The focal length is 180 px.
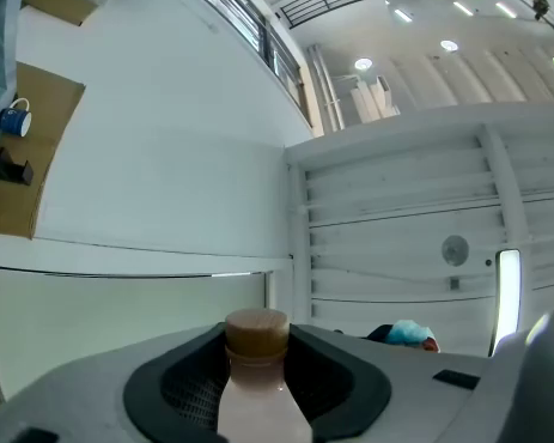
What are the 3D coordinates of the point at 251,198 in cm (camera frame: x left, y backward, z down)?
(18.7, -134.5, -17.8)

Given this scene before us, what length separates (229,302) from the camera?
1216mm

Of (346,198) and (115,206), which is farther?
(346,198)

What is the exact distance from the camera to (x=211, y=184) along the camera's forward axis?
100.3 centimetres

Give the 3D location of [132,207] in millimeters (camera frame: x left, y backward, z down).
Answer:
(574, -589, -66)

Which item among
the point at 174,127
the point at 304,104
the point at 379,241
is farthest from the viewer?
the point at 304,104

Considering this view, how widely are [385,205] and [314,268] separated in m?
0.948

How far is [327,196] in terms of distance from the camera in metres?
1.942

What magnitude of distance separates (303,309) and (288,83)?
5468mm

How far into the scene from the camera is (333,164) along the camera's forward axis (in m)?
1.974

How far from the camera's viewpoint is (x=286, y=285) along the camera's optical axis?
1660 millimetres

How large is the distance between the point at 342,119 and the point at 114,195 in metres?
5.628

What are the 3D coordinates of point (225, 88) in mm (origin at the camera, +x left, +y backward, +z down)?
(379, -1228, -1068)

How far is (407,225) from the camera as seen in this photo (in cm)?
149.3

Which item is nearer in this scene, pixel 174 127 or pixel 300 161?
pixel 174 127

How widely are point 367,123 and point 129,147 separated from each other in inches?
75.16

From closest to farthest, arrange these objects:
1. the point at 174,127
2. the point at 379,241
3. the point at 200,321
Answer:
the point at 174,127 → the point at 200,321 → the point at 379,241

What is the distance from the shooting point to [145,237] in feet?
2.044

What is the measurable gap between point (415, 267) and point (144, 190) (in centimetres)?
200.9

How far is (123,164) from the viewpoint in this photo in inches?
22.43

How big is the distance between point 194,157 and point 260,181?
645mm

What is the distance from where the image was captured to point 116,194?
537mm

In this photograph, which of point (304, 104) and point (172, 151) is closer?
point (172, 151)
